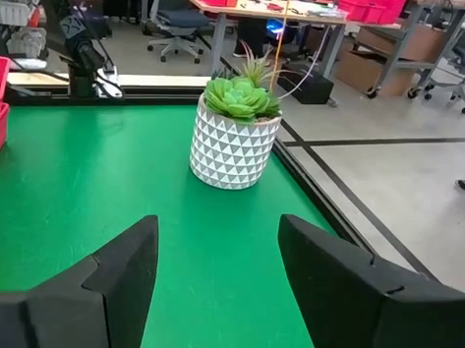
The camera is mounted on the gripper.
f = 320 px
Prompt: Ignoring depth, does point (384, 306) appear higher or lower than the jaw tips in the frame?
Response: lower

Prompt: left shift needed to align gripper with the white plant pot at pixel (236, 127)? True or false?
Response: false

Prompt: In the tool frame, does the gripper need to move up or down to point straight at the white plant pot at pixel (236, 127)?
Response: down

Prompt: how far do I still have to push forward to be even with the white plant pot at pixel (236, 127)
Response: 34.0 cm

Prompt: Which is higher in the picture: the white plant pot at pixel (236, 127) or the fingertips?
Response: the white plant pot at pixel (236, 127)

